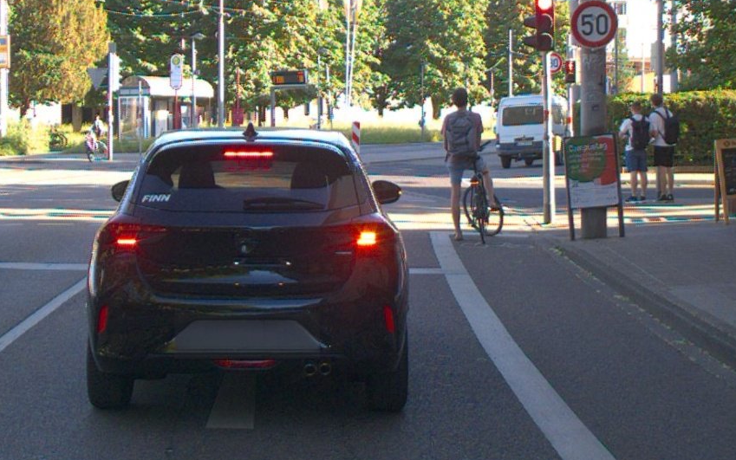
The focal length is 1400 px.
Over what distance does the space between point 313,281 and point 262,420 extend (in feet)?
2.28

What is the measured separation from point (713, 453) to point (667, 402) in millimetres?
1138

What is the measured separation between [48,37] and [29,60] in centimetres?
185

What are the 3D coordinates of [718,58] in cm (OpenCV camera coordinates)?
(1083, -507, 4364)

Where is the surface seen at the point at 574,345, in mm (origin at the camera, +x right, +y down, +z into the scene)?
(1394, 736, 9643)

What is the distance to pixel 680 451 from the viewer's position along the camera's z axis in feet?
22.2

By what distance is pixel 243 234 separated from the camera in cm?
691

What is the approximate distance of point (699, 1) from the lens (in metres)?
40.2

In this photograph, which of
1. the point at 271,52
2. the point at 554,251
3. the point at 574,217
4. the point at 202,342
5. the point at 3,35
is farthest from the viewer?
the point at 271,52

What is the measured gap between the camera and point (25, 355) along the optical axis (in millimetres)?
8863

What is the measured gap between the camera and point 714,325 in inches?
387

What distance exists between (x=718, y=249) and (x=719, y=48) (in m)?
29.0

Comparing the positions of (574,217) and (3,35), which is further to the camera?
(3,35)

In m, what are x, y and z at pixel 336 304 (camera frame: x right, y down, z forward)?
(-0.15, 0.35, 6.93)

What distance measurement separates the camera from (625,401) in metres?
7.92

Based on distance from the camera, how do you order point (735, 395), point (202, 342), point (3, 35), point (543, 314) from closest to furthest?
point (202, 342), point (735, 395), point (543, 314), point (3, 35)

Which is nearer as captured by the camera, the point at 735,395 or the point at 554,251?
the point at 735,395

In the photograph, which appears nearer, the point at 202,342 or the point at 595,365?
the point at 202,342

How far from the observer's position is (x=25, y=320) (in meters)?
10.5

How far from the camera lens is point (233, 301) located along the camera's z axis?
6935 mm

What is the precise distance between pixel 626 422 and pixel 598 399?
53 cm

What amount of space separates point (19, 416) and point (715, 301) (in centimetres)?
579

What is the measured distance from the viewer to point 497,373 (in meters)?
8.67
